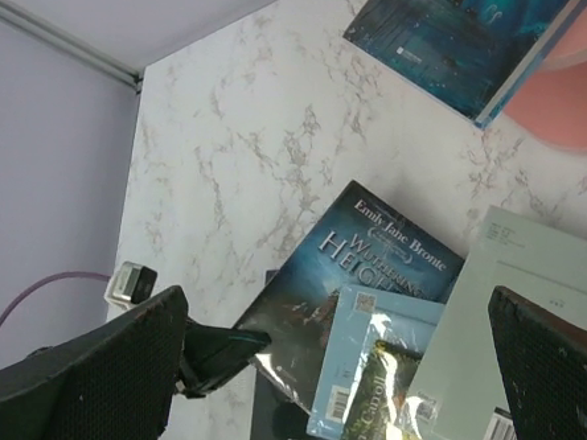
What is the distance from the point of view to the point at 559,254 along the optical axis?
1.482 ft

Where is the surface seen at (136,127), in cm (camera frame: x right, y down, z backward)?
(-30.2, -18.0, -103.4)

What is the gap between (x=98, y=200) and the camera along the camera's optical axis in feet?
3.44

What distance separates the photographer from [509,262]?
1.546 feet

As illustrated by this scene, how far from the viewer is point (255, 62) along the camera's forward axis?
2.787 feet

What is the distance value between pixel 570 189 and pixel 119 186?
2.865 ft

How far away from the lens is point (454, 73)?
0.34 metres

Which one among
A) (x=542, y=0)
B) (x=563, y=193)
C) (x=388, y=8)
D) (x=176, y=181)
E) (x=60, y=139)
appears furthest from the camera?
(x=60, y=139)

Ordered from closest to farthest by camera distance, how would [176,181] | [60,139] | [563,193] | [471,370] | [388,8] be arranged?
[388,8] → [471,370] → [563,193] → [176,181] → [60,139]

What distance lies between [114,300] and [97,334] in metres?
0.48

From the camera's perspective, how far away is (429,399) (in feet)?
1.48

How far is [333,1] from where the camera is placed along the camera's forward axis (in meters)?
0.77

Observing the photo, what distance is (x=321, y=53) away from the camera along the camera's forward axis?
75.6 centimetres

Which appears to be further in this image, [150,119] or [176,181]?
[150,119]

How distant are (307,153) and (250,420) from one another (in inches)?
14.21

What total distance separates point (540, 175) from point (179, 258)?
21.97 inches

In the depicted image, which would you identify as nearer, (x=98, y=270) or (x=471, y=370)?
(x=471, y=370)

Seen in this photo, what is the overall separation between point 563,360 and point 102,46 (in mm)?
1111

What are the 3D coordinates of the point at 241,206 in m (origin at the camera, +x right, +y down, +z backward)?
(-0.076, -0.019, -0.779)

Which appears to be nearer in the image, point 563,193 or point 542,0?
point 542,0

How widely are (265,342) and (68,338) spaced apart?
56.1cm

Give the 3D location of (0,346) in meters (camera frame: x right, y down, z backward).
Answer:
(-0.470, 0.205, -0.870)

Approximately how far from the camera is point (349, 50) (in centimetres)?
72.2
